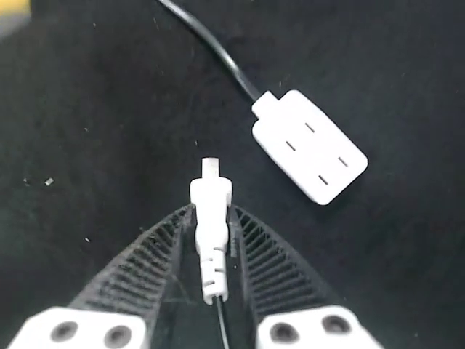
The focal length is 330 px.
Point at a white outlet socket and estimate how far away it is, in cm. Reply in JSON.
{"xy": [308, 153], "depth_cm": 14.3}
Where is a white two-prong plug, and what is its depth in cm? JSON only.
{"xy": [210, 192], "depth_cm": 12.7}
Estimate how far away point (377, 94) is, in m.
0.163
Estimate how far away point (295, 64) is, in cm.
16.6
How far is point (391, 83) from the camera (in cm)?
16.3
